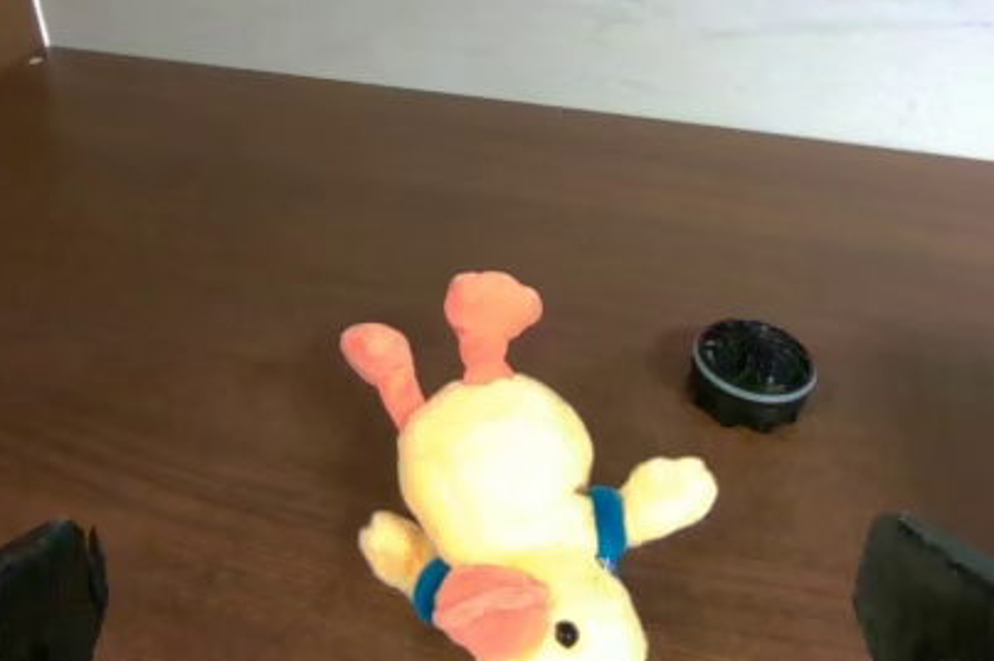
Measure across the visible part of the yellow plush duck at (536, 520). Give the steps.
True span ≈ 14.5 cm
Edge pixels: (349, 329), (639, 624)
Span in pixels = √((639 − 349)² + (624 − 329)²) = 414 px
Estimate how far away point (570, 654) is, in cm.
21.8
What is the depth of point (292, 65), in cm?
66.2
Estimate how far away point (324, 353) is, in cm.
37.8
